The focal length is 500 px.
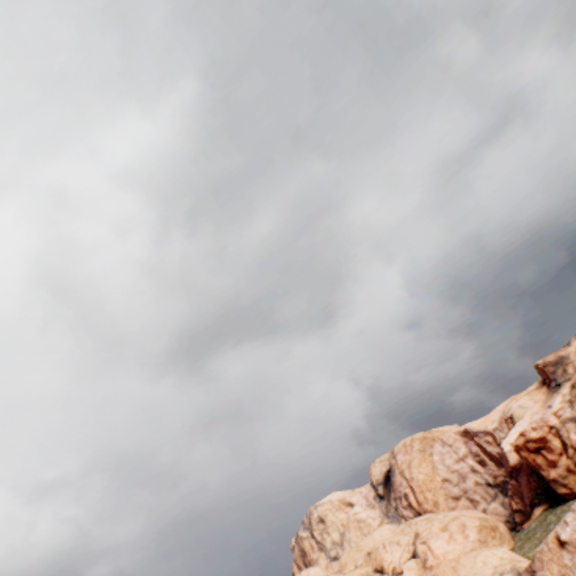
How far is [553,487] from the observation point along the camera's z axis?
71975 millimetres

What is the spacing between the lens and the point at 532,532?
233 ft

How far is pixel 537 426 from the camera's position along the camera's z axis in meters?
75.7

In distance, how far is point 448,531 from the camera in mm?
74097
